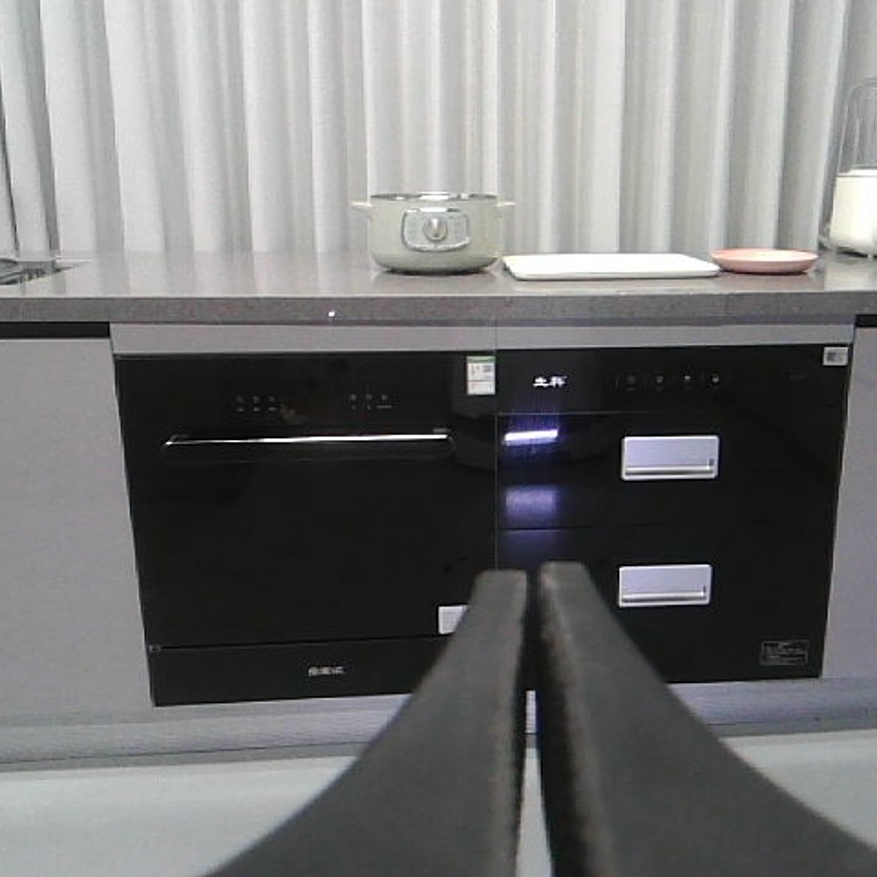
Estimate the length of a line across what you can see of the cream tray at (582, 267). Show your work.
True span ≈ 39.0 cm
Edge pixels: (505, 267), (720, 267)
Span in the image = 720 - 505 = 215 px
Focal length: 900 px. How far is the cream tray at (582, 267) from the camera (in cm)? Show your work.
Depth = focal length * true span / span in the image = 900 * 39.0 / 215 = 163.3 cm
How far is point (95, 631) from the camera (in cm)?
150.2
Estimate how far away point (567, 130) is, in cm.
198.6
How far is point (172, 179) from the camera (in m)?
1.988
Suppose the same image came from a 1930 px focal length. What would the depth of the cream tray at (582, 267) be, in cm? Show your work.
Depth = focal length * true span / span in the image = 1930 * 39.0 / 215 = 350.1 cm
